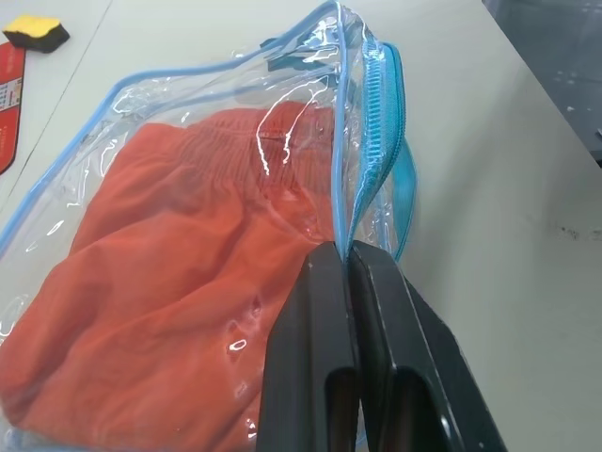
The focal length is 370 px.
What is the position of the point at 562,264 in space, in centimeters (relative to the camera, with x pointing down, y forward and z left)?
(1.8, 18.0, -12.8)

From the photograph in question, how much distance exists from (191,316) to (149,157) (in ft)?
0.312

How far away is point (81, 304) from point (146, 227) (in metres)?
0.045

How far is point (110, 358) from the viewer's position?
0.493 feet

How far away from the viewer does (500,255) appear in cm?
18.7

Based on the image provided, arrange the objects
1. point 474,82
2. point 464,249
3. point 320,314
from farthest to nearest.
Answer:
point 474,82 → point 464,249 → point 320,314

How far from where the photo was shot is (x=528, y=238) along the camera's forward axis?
7.50 inches

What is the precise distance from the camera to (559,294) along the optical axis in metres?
0.172

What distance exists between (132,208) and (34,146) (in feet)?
0.688

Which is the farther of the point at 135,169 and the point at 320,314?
the point at 135,169

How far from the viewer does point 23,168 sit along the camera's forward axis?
30.8 centimetres

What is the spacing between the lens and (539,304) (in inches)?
6.70

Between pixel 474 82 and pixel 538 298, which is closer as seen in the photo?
pixel 538 298

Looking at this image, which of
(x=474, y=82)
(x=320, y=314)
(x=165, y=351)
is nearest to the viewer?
(x=320, y=314)

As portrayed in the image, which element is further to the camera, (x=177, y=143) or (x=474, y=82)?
(x=474, y=82)

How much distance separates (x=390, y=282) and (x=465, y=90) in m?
0.242

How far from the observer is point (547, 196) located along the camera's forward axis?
8.03 inches

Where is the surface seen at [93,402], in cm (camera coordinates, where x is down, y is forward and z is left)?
(6.9, 14.5, 8.2)

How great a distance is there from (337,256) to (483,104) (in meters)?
0.226

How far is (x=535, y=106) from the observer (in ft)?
0.803

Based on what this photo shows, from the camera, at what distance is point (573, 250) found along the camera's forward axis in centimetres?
18.3

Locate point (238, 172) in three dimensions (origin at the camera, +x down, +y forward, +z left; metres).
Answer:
(-0.028, 0.191, 0.032)

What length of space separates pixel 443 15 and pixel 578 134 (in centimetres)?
16.7
